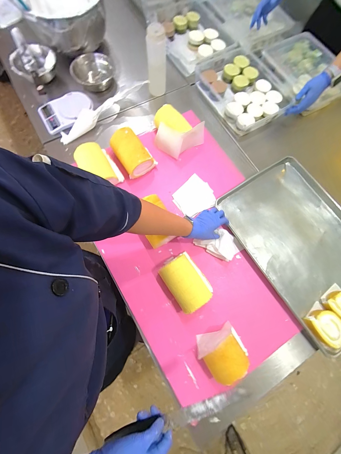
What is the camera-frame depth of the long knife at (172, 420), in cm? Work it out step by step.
Opposite edges: (104, 441), (247, 394)
Actual size across the view ≈ 28.6 cm
Apparent size = √((247 − 104)² + (441 − 394)²) = 151 px
Focal length ≈ 190 px
Depth = focal length × actual size ÷ apparent size = 190 × 28.6 ÷ 151 = 36.0 cm
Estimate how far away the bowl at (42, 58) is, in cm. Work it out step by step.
Opposite edges: (8, 60), (56, 60)
Actual size across the view ≈ 20.0 cm
Apparent size = 56 − 8 = 48 px
Depth = focal length × actual size ÷ apparent size = 190 × 20.0 ÷ 48 = 79.2 cm
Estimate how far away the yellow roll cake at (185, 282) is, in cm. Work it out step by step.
Opposite edges: (171, 259), (202, 306)
Actual size across the view ≈ 17.3 cm
Apparent size = √((202 − 171)² + (306 − 259)²) = 56 px
Depth = focal length × actual size ÷ apparent size = 190 × 17.3 ÷ 56 = 58.7 cm
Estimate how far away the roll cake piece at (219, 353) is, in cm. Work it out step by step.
Opposite edges: (205, 333), (235, 383)
Actual size across the view ≈ 16.5 cm
Apparent size = √((235 − 205)² + (383 − 333)²) = 58 px
Depth = focal length × actual size ÷ apparent size = 190 × 16.5 ÷ 58 = 54.1 cm
